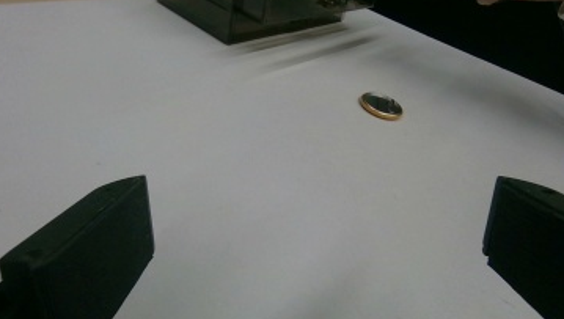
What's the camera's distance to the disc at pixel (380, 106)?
The disc at pixel (380, 106) has a depth from the camera of 33.2cm.
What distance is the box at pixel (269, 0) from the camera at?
Relative to the camera, the box at pixel (269, 0) sits at a depth of 35.3cm.
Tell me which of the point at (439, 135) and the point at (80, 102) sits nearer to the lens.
Looking at the point at (439, 135) and the point at (80, 102), the camera sits closer to the point at (80, 102).
